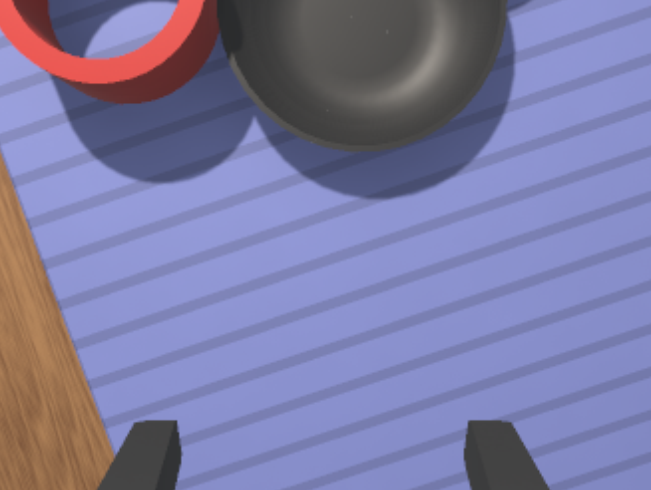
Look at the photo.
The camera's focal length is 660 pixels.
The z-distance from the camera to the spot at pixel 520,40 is 13.5 in.
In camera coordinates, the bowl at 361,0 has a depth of 13.2 in.
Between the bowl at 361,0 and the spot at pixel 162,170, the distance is 5.1 in.
